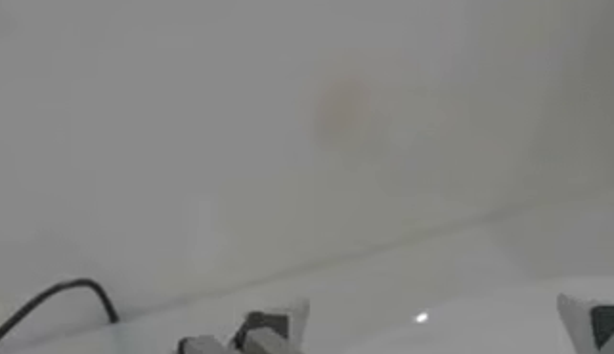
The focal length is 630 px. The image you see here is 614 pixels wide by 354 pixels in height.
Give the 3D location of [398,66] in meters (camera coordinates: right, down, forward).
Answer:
(0.087, -0.104, 0.583)

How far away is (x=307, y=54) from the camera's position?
1.905 ft

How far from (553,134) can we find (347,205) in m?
0.22

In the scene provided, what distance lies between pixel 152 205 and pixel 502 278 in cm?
32.5

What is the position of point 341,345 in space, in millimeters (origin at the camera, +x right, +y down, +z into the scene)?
(26, 122, 461)

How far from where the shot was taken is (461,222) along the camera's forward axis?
61.8 centimetres

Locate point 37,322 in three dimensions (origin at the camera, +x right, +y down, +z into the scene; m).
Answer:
(-0.248, 0.136, 0.636)

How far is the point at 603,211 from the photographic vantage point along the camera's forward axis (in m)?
0.55

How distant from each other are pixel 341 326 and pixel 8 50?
37.7 cm

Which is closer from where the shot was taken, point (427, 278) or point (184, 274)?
point (427, 278)

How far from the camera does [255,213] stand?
613 millimetres

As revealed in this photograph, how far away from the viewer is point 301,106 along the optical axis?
1.939ft

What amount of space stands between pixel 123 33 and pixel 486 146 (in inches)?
13.72

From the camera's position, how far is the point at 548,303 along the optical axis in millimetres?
383

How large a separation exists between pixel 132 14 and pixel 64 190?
0.17 metres

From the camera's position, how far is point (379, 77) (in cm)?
58.6

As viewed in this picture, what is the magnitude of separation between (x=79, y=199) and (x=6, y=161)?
0.227 feet

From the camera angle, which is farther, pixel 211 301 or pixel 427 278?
pixel 211 301

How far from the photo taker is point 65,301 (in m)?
0.63

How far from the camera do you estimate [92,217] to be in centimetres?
61.3

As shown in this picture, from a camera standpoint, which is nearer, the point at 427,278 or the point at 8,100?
the point at 427,278
